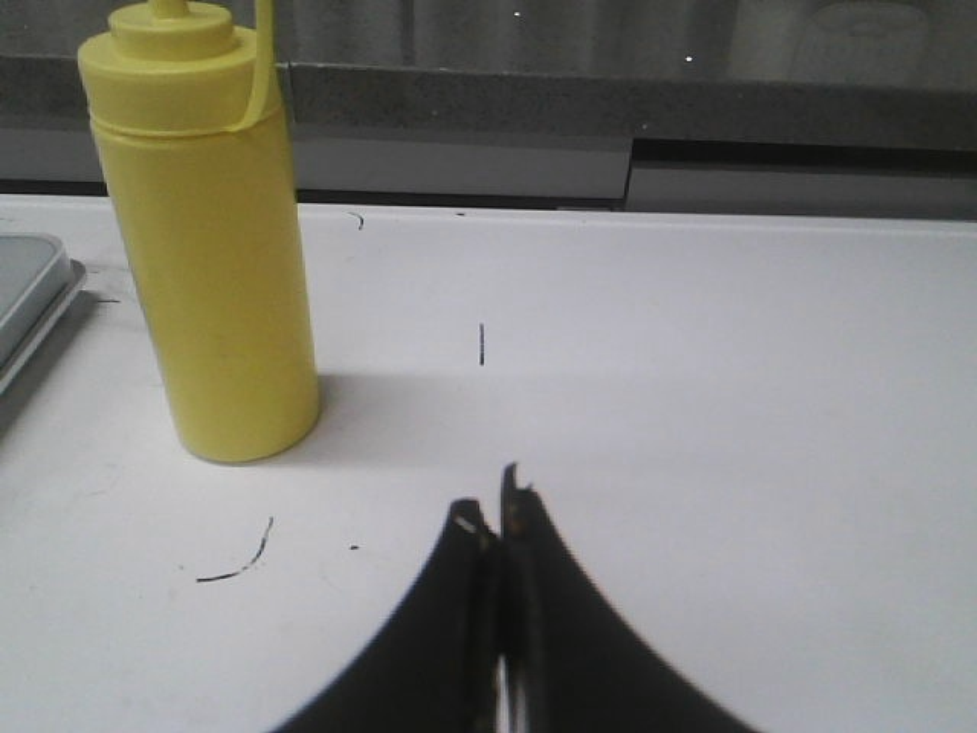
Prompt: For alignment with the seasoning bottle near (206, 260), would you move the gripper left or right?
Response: left

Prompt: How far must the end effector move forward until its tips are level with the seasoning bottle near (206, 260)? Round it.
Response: about 16cm

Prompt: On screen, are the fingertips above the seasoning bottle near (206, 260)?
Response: no

